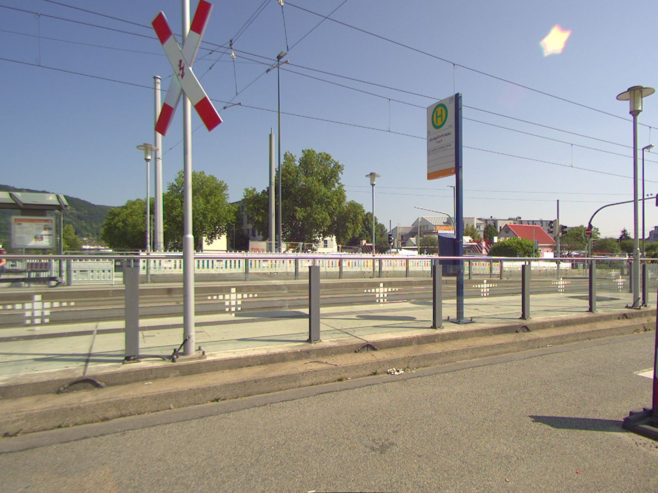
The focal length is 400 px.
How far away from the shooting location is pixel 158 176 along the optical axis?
20881mm

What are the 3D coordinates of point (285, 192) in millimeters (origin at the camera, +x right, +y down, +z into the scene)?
(-7612, -9115, 72005)

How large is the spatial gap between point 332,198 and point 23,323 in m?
58.5

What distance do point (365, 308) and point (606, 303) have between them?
5.48m

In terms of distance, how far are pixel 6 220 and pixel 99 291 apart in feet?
12.2

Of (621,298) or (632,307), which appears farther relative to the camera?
(621,298)

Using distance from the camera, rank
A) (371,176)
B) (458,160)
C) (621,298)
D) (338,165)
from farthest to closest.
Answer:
1. (338,165)
2. (371,176)
3. (621,298)
4. (458,160)

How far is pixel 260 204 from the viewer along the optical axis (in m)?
68.0

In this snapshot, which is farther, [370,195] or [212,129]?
[370,195]

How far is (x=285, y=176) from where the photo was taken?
67219 millimetres

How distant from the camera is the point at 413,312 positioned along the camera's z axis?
7.04m

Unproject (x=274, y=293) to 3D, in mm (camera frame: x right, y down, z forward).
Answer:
(-1469, 1258, 11211)

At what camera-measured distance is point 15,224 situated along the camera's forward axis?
40.7 ft

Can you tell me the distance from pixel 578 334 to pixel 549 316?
0.51 meters

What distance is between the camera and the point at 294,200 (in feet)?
221

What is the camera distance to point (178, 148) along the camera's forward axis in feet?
13.7

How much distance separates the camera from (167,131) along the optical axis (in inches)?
172

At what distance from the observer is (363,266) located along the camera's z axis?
883 inches

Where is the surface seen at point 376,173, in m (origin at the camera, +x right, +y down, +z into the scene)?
(2.17, -3.18, 18.24)

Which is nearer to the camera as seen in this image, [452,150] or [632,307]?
[452,150]

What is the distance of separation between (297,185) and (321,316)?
59.7 meters

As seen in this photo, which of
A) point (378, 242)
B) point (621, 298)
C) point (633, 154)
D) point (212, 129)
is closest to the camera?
point (212, 129)

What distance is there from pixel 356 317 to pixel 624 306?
19.1 feet
